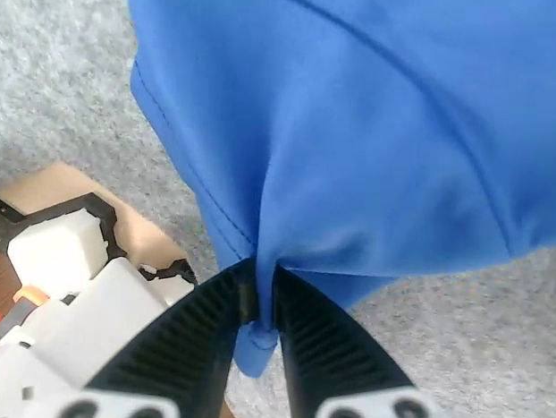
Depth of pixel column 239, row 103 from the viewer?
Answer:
About 12.5 centimetres.
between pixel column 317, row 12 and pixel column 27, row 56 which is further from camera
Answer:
Pixel column 27, row 56 is deeper.
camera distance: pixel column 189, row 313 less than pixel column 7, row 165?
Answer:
Yes
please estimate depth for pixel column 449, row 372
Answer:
About 18.2 centimetres.
